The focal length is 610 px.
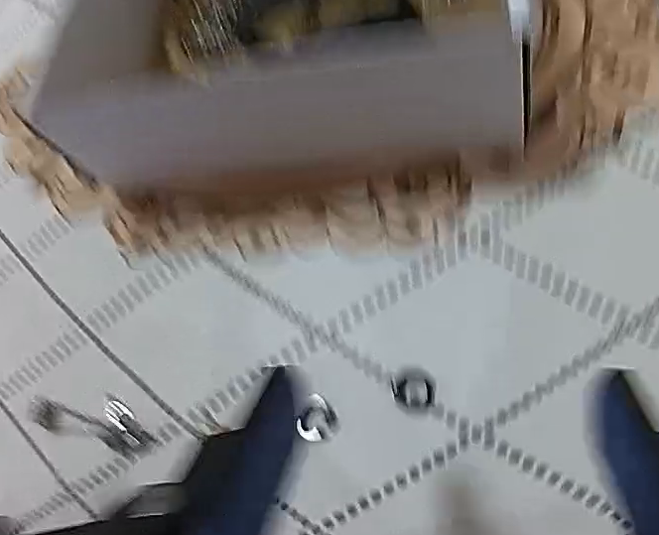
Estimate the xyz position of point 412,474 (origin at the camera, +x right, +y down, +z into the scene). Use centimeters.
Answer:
(2.5, 6.8, 19.1)

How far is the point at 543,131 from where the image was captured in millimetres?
215

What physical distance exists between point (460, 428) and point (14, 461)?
19.4cm

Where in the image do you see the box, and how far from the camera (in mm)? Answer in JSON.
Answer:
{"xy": [293, 105], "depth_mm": 193}

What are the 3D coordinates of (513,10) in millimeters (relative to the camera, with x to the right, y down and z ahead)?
(49, -71, 153)

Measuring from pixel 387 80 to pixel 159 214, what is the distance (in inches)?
4.85

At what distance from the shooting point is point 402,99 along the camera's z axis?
0.612 feet

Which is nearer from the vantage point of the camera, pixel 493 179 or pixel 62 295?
pixel 493 179

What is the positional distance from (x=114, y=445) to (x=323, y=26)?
0.588ft

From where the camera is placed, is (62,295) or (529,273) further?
(62,295)

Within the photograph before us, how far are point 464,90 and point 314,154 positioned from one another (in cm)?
6.4

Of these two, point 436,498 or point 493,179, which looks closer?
point 436,498

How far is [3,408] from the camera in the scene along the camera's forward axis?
249 millimetres

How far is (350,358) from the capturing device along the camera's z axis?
0.689ft

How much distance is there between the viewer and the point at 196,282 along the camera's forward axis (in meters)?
0.24

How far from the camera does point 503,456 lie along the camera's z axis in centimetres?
18.4

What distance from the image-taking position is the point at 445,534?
181 millimetres

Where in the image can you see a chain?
(94, 418)

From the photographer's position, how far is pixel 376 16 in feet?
0.72
